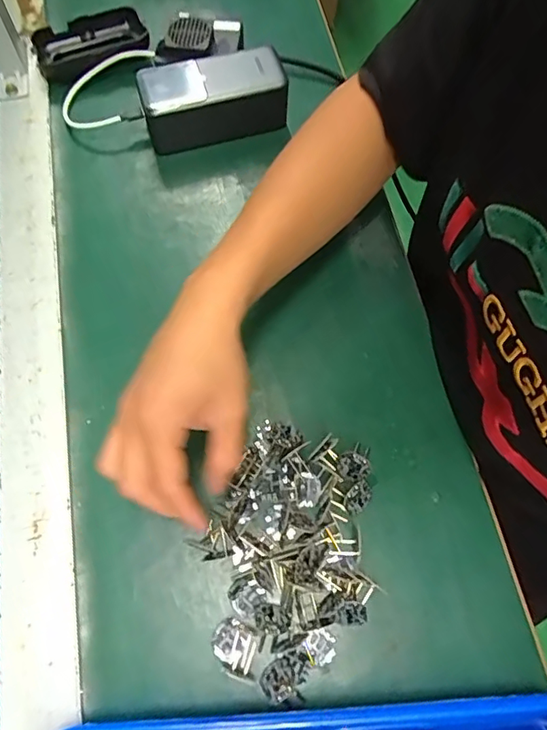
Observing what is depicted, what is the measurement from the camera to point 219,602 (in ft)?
1.12

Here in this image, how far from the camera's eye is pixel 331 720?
0.30m

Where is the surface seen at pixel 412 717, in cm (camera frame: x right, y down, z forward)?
(8.1, 20.5, 29.8)

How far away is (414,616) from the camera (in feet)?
1.10

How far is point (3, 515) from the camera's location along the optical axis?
35.2 cm

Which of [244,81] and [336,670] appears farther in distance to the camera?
[244,81]

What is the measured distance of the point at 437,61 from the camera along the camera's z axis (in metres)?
0.30

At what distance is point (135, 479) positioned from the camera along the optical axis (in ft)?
0.99

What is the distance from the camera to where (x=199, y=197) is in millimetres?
451

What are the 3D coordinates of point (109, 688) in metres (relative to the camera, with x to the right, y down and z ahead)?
(-0.105, 0.207, 0.324)

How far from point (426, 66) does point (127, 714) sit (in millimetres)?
447

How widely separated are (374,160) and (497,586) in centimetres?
31.4

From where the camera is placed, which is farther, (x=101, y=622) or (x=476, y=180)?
(x=101, y=622)

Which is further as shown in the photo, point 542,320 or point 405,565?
point 405,565

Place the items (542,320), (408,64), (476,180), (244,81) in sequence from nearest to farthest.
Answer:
(542,320)
(476,180)
(408,64)
(244,81)

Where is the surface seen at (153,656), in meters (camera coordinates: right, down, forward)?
(-0.079, 0.192, 0.333)

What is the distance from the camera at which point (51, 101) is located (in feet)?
1.57

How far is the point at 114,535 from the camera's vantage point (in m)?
0.35

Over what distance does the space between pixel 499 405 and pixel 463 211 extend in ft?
0.41

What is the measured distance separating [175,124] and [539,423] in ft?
1.23

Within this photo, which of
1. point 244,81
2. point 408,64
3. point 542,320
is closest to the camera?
point 542,320

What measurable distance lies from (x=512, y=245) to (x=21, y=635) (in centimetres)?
38.1

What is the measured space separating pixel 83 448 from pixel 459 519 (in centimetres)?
27.7
